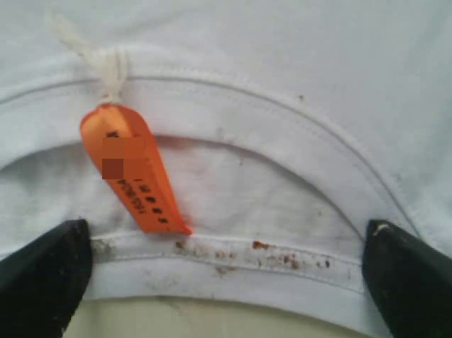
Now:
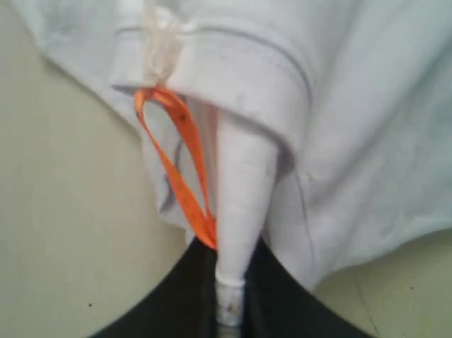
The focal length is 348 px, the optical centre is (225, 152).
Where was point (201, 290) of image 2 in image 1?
on the gripper
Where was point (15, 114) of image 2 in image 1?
out of view
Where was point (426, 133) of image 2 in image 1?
[289, 181]
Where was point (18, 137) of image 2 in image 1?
out of view
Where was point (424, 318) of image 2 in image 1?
out of view
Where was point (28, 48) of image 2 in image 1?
out of view
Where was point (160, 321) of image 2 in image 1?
on the gripper
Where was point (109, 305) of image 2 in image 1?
out of view
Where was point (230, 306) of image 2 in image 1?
moved
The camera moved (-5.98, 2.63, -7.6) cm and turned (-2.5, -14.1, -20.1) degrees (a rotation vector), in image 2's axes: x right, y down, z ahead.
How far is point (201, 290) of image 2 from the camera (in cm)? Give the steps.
Match in image 1: it moves with the camera, so can't triangulate
Depth by eye ≈ 7.5 cm
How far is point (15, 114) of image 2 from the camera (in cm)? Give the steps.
Match in image 1: out of view, so can't triangulate
Depth by eye ≈ 28.7 cm
